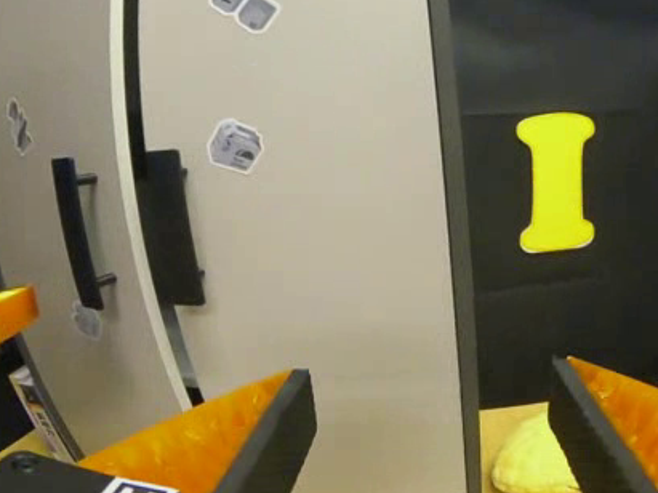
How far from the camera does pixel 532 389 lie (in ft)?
3.774

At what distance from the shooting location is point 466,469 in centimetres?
49.2

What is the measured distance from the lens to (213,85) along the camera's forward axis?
0.410 metres

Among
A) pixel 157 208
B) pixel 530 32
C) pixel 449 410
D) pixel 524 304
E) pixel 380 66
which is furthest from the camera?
pixel 524 304

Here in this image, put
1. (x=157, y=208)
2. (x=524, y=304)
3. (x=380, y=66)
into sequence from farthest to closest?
(x=524, y=304) → (x=157, y=208) → (x=380, y=66)

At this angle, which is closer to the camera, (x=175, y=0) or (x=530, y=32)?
(x=175, y=0)

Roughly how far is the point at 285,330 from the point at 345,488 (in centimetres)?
23.9

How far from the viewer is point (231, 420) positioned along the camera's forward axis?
0.433 ft

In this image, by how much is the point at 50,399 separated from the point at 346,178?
512 mm

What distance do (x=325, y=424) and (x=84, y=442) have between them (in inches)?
13.52

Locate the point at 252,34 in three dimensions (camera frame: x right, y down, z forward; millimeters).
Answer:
(-70, -195, 390)

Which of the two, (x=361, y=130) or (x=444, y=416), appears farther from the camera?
(x=444, y=416)

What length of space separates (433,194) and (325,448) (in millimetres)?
325

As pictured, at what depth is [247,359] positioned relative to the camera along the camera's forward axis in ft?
1.597

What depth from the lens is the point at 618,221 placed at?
99.4cm

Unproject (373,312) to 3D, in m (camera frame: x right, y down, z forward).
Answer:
(0.037, 0.067, 0.446)

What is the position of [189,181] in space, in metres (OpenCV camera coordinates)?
(-0.124, -0.060, 0.441)

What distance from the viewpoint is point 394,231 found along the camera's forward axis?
0.419 meters

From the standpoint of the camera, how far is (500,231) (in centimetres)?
102.9

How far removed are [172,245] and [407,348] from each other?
227 mm

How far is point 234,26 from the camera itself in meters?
0.391

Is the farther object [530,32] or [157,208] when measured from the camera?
[530,32]

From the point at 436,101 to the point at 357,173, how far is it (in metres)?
0.091
